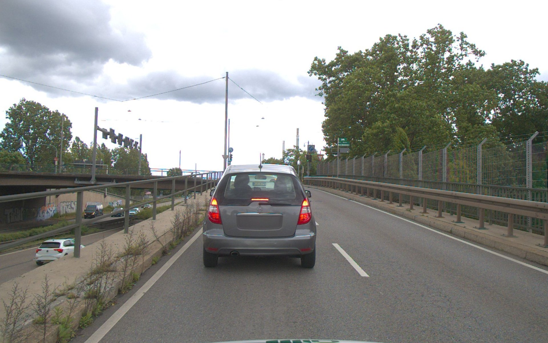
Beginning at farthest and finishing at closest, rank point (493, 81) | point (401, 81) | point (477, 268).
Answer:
point (493, 81) → point (401, 81) → point (477, 268)

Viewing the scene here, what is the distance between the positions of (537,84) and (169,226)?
56.7 m

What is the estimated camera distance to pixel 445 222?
40.8 feet

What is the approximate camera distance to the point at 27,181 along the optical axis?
185ft

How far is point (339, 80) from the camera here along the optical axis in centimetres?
4229

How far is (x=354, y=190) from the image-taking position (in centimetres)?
2954

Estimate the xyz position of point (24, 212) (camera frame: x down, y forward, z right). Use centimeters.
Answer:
(630, 6902, -3797)

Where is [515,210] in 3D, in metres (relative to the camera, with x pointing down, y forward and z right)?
(0.84, 9.82, 5.05)

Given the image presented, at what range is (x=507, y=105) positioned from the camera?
201ft

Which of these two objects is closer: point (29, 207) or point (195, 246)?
point (195, 246)

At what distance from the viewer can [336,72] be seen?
135 ft

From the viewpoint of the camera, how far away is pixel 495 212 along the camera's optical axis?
40.0ft

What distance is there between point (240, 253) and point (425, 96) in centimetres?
3793

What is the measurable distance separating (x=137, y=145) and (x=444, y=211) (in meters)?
66.5

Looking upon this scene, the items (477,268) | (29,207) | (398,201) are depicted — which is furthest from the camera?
(29,207)

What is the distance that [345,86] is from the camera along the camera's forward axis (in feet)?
140

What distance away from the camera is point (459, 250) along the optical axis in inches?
354

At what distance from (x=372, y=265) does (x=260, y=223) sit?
2.05 metres

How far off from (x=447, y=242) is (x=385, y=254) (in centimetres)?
224

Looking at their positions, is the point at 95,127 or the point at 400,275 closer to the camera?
the point at 400,275

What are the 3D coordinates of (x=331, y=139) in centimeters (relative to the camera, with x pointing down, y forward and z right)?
(-255, 4243, 489)

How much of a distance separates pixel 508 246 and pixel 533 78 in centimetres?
5923

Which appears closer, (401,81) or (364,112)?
(364,112)
